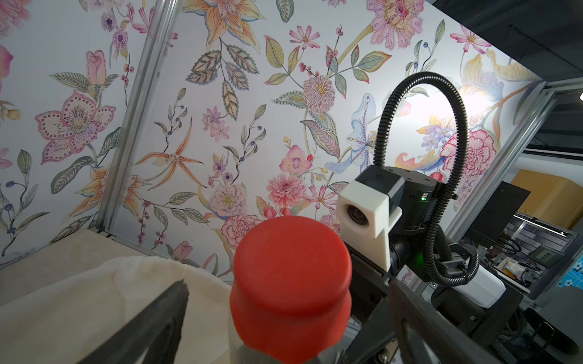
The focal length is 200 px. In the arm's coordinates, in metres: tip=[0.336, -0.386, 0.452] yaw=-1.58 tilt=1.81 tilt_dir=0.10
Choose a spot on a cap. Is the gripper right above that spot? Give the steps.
Cap: pixel (292, 261)
Spot straight below the gripper: (288, 293)
Offset right in the picture ≈ -0.002 m
Offset up in the picture ≈ 0.009 m
Picture right, in the arm's axes = (cos(yaw), sin(yaw)) = (cos(-1.58), sin(-1.58)) = (-0.009, -1.000)
Picture up, in the arm's axes = (-sin(yaw), cos(yaw)) = (1.000, -0.009)
Move = offset right * picture right + offset up * picture up = -0.002 * (-0.009, -1.000) + 0.009 * (1.000, -0.009) = (0.009, 0.002) m
Target = tip + move = (0.336, -0.386) + (0.009, 0.002) = (0.345, -0.384) m
Length of the move = sqrt(0.009^2 + 0.002^2) = 0.009 m
Lined up (within 0.02 m)? 0.009 < 0.02, so yes
